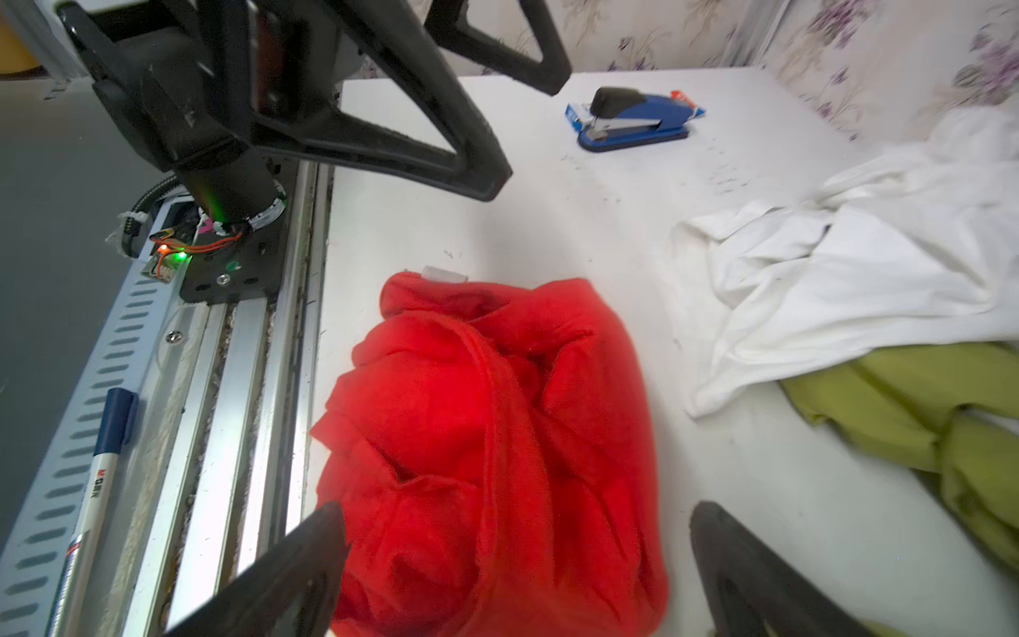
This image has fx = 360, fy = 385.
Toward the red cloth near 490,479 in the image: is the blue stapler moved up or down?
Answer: down
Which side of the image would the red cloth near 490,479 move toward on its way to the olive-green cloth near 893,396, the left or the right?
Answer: right
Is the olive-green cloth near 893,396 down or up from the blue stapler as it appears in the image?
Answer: down
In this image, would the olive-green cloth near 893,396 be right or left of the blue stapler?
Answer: right
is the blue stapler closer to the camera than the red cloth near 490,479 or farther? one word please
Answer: farther
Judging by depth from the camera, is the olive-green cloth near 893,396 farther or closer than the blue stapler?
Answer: closer
